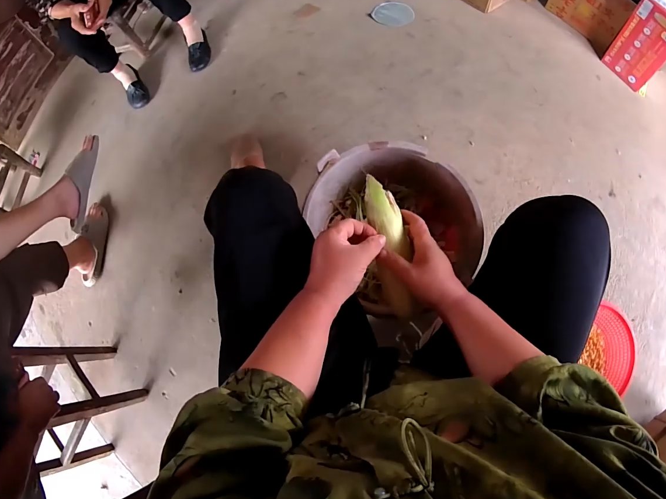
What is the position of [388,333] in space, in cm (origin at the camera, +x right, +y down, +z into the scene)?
(13.6, 20.8, 86.6)

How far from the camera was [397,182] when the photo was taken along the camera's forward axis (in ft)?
2.46

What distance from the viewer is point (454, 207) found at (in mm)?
687

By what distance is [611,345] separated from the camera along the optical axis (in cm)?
75.2

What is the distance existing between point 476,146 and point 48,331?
160.2 cm

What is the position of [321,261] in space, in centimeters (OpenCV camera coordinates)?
(-1.4, 1.4, 45.4)

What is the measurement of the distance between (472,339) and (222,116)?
1023 mm

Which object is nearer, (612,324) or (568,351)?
(568,351)

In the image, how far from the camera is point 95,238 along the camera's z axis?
1.00m

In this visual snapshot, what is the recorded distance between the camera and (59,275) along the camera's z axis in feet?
2.73

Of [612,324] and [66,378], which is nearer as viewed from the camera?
[612,324]

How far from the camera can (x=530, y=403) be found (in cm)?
29.4

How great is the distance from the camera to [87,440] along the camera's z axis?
0.85 metres

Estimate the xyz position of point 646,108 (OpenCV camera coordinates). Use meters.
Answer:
(1.271, -0.625, 0.981)

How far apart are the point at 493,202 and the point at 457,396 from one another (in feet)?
2.45

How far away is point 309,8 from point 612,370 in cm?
162.6

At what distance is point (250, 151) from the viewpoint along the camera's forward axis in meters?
0.93

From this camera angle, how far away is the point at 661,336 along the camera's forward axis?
0.79 metres

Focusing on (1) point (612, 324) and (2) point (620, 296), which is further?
(2) point (620, 296)

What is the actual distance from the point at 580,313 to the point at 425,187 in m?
0.40

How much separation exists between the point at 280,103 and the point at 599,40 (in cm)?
131.8
